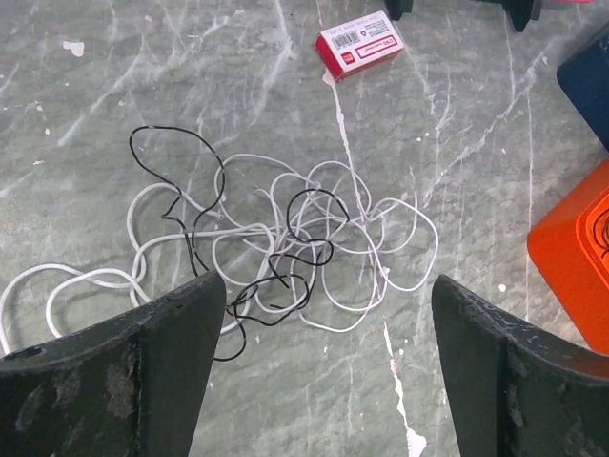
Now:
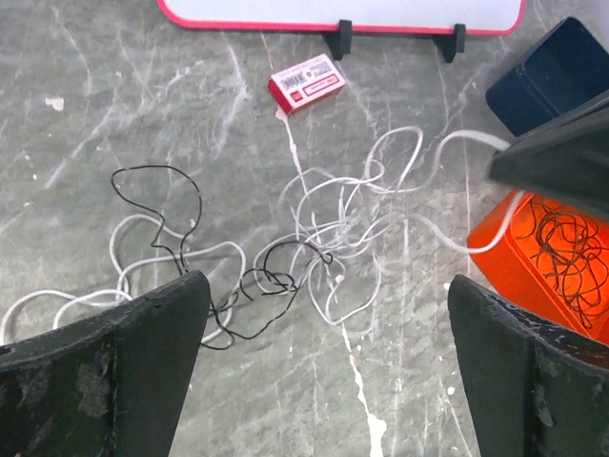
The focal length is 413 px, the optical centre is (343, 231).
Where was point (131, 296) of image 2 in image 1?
[148, 279]
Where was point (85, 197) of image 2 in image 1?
[103, 159]
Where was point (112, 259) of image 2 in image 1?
[130, 234]
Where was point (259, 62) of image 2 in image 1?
[307, 16]
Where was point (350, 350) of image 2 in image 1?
[391, 354]
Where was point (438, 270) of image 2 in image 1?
[494, 269]
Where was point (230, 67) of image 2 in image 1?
[274, 19]
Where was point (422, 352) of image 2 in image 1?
hidden
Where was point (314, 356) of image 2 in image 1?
[352, 358]
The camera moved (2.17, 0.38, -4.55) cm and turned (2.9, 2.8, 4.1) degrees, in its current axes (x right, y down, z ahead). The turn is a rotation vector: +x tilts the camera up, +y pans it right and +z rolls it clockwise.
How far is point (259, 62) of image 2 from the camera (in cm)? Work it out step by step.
Same point in image 1: (307, 16)
Lens distortion: small
Corrected for the turn = (307, 16) rotated by (-2.9, -2.8, -4.1) degrees = (273, 44)
Shift in y = 44 - 62 = -18 px
Pixels from centre = 44 - 231 = -187 px
Depth = (focal length × move down - pixels from centre × move ahead) / shift = (413 × 0.38 - (-187) × (-4.55)) / (-18) = (156.94 - 850.85) / (-18) = -693.91 / (-18) = 38.6 cm
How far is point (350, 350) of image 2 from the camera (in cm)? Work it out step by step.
Same point in image 1: (391, 354)
Lens distortion: small
Corrected for the turn = (391, 354) rotated by (-2.9, -2.8, -4.1) degrees = (381, 373)
Shift in x = 381 - 350 = 31 px
Pixels from centre = 381 - 343 = 38 px
Depth = (focal length × move right - pixels from centre × move ahead) / shift = (413 × 2.17 - 38 × (-4.55)) / 31 = (896.21 - (-172.9)) / 31 = 1069.11 / 31 = 34.5 cm
